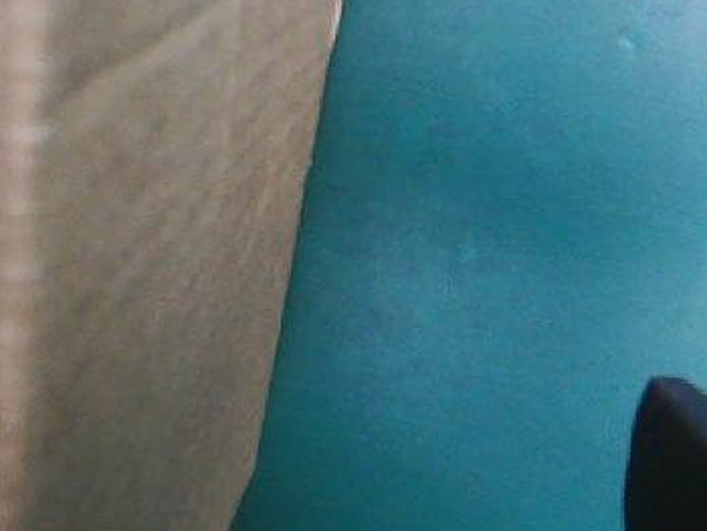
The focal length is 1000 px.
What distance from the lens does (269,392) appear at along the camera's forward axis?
0.184m

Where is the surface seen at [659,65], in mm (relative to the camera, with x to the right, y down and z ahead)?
(47, -31, 152)

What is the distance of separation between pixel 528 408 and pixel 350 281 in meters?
0.038

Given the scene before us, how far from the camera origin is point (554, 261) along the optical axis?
166 millimetres

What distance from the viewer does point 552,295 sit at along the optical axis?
0.168 m

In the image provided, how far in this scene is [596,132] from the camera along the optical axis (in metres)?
0.157

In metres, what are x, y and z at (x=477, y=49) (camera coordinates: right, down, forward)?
(0.020, -0.034, 0.156)

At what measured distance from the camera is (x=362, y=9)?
0.156 meters

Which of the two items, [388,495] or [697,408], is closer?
[697,408]

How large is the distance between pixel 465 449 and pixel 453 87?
0.215 feet

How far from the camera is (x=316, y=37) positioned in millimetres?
143

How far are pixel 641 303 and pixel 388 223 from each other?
0.044m

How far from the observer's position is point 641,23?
0.492ft

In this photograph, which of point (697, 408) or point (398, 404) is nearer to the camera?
point (697, 408)

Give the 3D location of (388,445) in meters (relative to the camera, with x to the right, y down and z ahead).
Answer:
(0.006, 0.032, 0.184)

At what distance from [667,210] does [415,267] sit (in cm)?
4.2

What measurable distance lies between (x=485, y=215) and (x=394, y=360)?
1.24 inches

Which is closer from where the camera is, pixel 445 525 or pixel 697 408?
pixel 697 408

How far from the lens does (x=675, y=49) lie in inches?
5.93

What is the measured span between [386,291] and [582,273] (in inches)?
1.30

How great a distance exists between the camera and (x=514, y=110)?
0.158m
